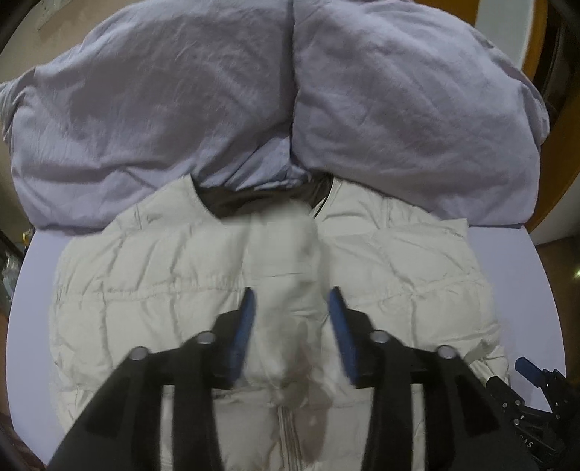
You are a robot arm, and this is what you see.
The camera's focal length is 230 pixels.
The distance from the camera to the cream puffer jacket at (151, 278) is 7.5 in.
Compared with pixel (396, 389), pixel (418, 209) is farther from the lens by 10.3 in.
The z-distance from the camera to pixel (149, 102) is 8.2 in.
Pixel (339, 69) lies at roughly 8.4 in from the camera.
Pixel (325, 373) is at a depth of 7.1 in.
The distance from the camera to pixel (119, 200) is 10.9 in.
